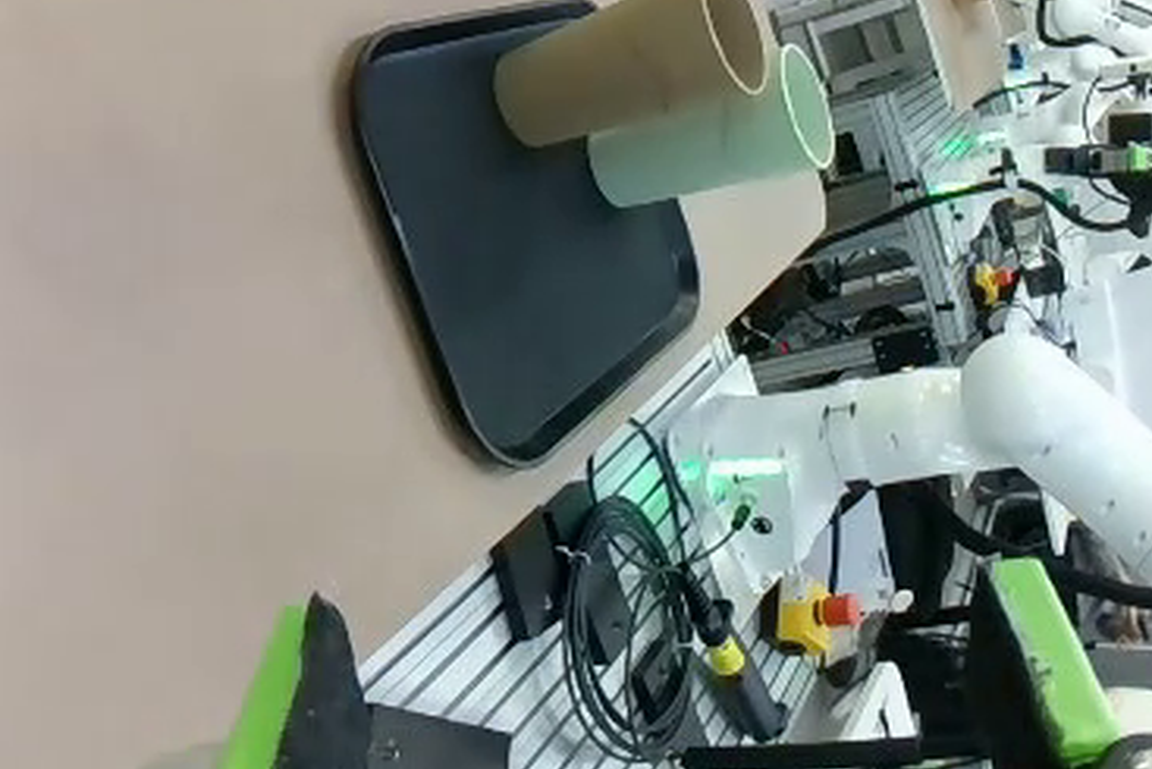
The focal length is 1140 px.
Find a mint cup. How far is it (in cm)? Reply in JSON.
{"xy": [764, 136], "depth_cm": 72.8}
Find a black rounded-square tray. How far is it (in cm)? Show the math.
Location: (547, 287)
Opposite edges: (456, 18), (600, 403)
Apparent size = sqrt((600 - 456)**2 + (403 - 18)**2) = 411 px
Physical size ~ 26.3 cm
Depth = focal length * physical size / apparent size = 1140 * 26.3 / 411 = 72.9 cm
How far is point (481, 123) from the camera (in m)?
0.705
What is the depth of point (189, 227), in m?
0.489
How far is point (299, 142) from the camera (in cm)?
56.3
